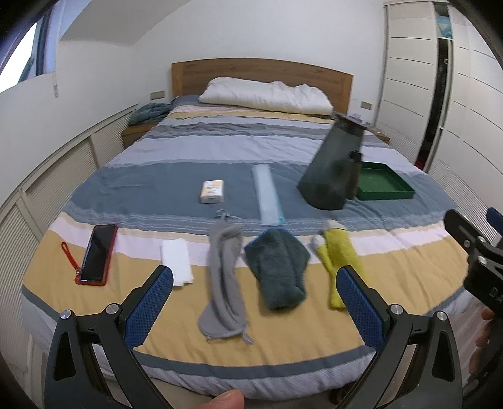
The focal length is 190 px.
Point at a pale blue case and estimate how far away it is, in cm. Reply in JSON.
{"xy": [267, 198], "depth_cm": 47.8}
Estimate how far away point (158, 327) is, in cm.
24.0
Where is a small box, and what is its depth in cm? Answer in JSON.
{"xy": [213, 191], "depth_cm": 47.5}
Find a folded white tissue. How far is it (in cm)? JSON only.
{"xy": [178, 266], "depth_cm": 32.4}
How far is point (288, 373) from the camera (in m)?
0.201
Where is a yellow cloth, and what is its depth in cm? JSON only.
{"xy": [339, 261], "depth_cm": 32.0}
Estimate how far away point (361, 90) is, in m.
1.601
